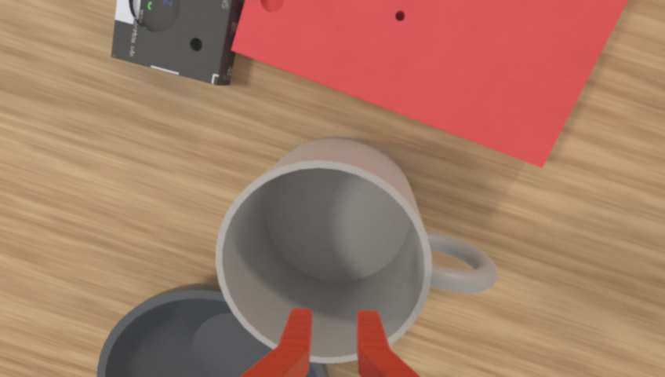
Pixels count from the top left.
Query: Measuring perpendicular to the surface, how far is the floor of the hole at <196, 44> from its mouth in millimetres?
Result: 6
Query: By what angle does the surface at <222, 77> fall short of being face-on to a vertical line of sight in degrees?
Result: 89
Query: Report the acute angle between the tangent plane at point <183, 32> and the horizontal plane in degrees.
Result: 0
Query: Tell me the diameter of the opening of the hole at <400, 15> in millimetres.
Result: 5
